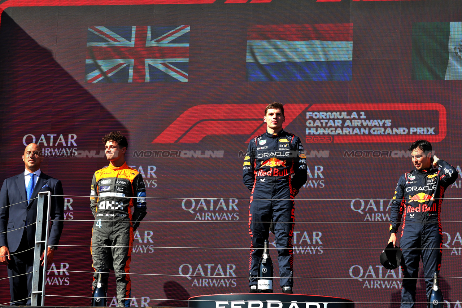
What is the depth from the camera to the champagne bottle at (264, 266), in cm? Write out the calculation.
Edges: (266, 239), (265, 292)
Physical size across the view: about 35.7 cm
Apparent size = sqrt((266 - 265)^2 + (292 - 239)^2) = 53 px
Focal length: about 1060 px
Distance from the camera = focal length * physical size / apparent size = 1060 * 35.7 / 53 = 714.0 cm
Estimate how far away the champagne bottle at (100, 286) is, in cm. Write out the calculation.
Edges: (99, 271), (99, 306)
Physical size across the view: about 24.7 cm
Apparent size = 306 - 271 = 35 px
Distance from the camera = focal length * physical size / apparent size = 1060 * 24.7 / 35 = 748.1 cm
